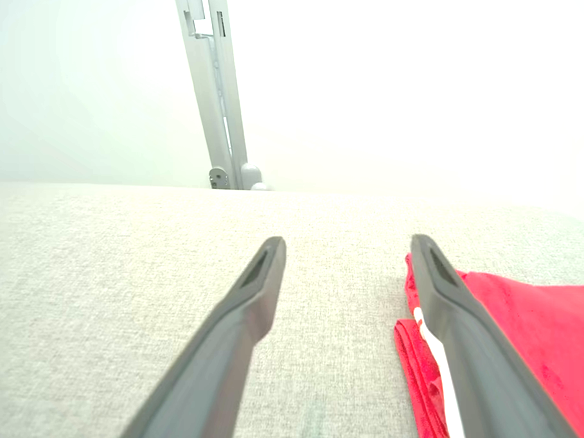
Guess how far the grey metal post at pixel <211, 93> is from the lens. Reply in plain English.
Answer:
I'd say 52.9 centimeters.
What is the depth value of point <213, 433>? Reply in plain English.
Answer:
Somewhere near 6.1 centimeters.
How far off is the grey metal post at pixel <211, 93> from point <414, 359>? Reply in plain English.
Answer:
~49.7 centimeters
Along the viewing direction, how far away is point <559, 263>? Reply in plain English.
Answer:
It's roughly 23.8 centimeters from the lens.
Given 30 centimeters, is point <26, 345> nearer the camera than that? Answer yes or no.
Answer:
yes
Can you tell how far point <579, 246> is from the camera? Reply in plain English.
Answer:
Around 25.8 centimeters.
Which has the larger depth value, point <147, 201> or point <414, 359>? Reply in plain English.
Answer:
Point <147, 201> is the more distant one.
